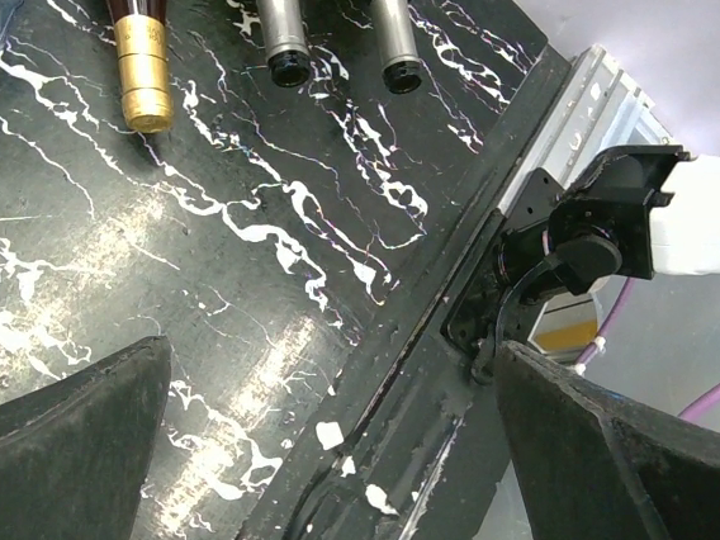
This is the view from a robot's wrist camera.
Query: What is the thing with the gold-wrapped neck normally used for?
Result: It is a bottle, normally used for holding a drink such as wine or beer.
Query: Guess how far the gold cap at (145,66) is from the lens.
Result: 12.6 inches
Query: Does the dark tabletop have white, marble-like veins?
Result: Yes, white veins run all across the dark surface.
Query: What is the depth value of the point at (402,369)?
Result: 16.2 inches
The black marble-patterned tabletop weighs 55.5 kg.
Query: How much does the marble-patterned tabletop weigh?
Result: 55.5 kg
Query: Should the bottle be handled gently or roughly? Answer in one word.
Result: Gently
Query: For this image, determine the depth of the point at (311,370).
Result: 14.8 inches
